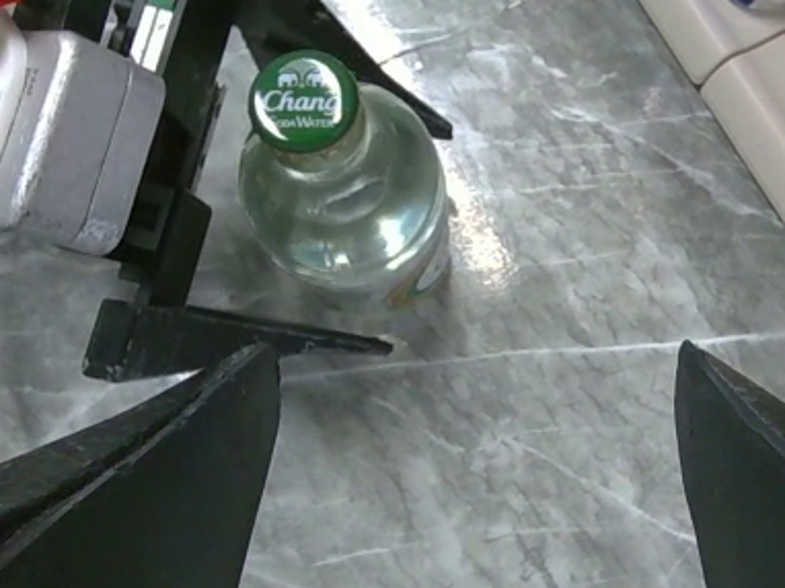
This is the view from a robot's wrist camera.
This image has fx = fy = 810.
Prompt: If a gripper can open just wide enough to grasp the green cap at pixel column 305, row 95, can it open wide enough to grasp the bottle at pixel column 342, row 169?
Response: no

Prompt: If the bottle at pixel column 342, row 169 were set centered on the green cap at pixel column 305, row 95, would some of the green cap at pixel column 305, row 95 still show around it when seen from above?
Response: no

